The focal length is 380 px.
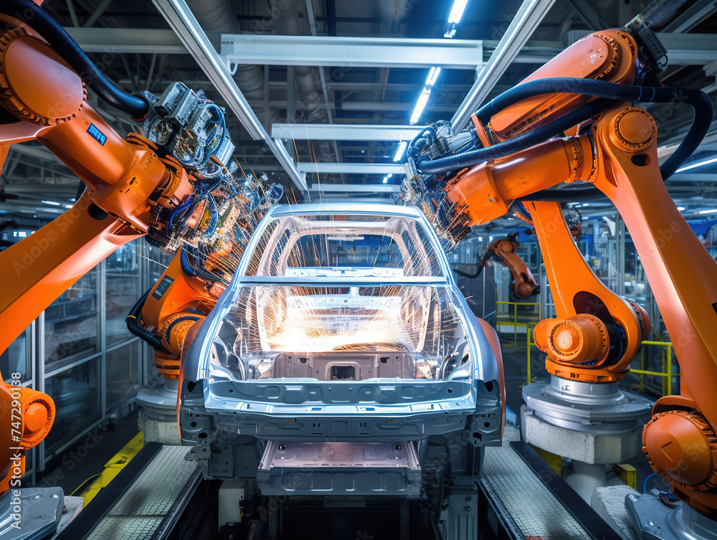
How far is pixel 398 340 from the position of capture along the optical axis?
3572 mm

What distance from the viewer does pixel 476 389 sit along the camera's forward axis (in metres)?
1.87

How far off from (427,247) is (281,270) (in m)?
1.37

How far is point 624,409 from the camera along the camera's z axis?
9.96ft

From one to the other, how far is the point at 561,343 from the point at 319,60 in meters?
2.88

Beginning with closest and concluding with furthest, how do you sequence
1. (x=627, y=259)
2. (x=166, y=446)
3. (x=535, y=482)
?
(x=535, y=482) < (x=166, y=446) < (x=627, y=259)

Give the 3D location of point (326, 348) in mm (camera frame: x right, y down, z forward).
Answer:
(-284, 696, 3338)

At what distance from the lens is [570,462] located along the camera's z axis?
3.55 meters

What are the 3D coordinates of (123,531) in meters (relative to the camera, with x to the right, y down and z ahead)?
(-1.40, 1.56, 2.23)

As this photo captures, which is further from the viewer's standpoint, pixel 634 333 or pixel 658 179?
pixel 634 333

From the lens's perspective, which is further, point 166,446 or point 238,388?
point 166,446

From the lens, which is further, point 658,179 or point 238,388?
point 658,179

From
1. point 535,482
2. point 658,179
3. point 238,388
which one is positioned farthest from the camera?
point 535,482

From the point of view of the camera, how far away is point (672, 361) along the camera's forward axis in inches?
299

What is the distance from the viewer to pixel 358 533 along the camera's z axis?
261 cm

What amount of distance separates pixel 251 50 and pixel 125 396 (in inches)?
211

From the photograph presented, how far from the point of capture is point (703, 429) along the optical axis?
184cm

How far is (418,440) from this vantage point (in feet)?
6.36

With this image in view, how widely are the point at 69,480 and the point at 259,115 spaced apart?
491 centimetres

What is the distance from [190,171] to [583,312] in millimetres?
3387

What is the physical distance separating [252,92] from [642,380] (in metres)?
7.25

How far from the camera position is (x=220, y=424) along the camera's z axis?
1804 millimetres

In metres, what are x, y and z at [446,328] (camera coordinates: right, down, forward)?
(0.69, 0.46, 2.94)
